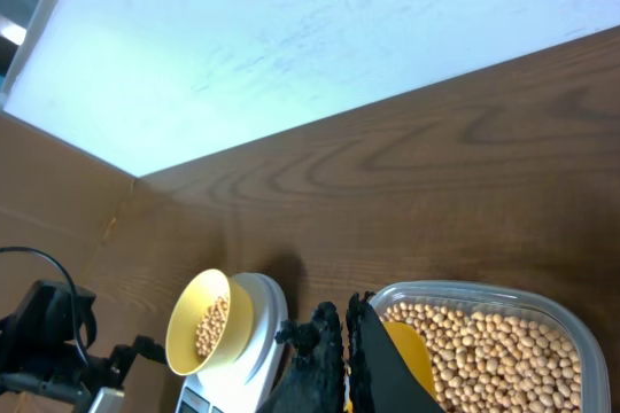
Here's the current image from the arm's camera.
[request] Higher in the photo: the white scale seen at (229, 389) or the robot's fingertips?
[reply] The robot's fingertips.
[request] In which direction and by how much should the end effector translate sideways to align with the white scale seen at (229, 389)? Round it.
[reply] Left: 12 cm.
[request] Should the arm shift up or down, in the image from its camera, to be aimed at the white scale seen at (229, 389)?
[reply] Down.
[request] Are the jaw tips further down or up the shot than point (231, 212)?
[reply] Down.
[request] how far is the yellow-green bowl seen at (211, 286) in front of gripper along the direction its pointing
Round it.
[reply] 31 cm.
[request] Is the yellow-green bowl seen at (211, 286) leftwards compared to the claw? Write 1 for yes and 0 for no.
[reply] 1
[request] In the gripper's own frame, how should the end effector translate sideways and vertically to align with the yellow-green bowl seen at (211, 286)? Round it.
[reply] Left: 16 cm, down: 22 cm.
